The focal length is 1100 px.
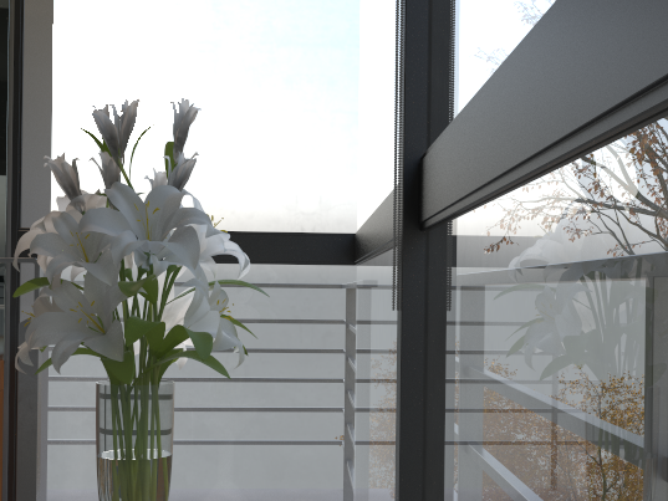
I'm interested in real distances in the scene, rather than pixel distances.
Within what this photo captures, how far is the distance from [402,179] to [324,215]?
4.39 m

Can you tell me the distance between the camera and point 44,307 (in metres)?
1.97

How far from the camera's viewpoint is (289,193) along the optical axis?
5.77 meters

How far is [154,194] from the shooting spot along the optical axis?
1.97 m

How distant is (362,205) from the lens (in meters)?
3.67

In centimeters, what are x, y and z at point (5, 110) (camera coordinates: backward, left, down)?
(-319, 92, -39)

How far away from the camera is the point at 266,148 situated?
18.9 feet

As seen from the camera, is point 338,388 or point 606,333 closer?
point 606,333

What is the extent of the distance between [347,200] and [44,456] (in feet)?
9.62

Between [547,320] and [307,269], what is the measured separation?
13.7 ft

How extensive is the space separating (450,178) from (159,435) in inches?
43.2

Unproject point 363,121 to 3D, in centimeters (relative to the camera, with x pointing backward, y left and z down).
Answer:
(-371, -10, -43)

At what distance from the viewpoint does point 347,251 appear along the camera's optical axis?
3.22m

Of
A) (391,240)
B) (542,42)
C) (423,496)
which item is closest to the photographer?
(542,42)

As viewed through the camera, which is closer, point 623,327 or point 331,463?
point 623,327

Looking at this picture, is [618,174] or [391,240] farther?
[391,240]

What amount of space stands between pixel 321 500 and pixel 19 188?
19.9ft

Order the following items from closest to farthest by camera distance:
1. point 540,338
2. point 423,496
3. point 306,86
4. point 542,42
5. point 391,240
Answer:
1. point 542,42
2. point 540,338
3. point 391,240
4. point 423,496
5. point 306,86

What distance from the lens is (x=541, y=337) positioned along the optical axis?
4.99ft

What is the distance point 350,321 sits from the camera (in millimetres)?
8911

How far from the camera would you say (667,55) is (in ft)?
1.40

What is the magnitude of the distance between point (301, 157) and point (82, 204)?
3732 mm

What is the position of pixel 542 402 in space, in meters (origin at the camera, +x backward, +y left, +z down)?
(-2.64, -0.51, 0.37)
